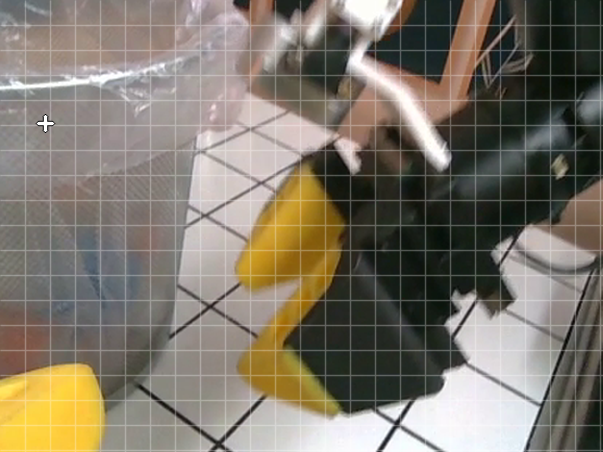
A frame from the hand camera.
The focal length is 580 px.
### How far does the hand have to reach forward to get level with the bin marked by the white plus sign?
171 mm

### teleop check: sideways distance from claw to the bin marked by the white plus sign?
Left 150 mm

